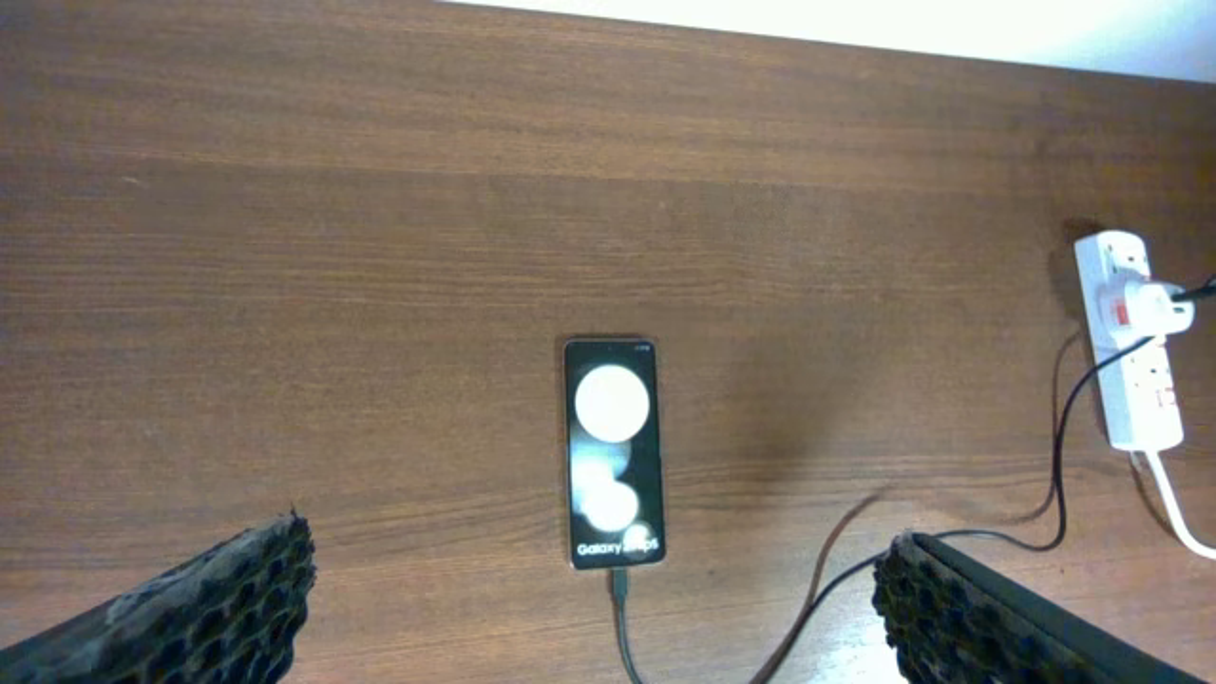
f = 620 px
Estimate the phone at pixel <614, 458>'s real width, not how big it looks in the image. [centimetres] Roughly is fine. 7
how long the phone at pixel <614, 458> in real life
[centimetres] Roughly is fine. 16
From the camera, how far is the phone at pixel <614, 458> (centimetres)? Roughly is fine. 45
